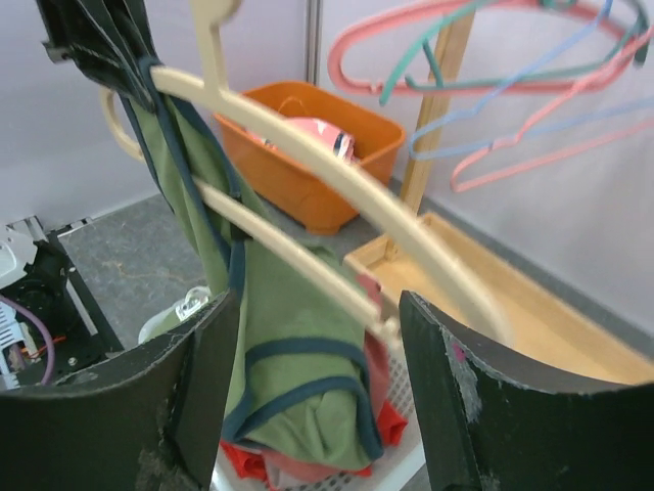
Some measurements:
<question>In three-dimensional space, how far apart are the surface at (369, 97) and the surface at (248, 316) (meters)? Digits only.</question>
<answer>0.747</answer>
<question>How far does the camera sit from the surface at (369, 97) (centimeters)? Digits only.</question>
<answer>98.1</answer>
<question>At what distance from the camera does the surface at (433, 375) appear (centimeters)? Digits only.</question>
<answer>10.7</answer>
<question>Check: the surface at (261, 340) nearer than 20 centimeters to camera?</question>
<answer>no</answer>
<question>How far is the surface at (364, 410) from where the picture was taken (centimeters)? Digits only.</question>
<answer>41.6</answer>
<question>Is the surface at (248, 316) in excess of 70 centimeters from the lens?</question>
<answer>no</answer>
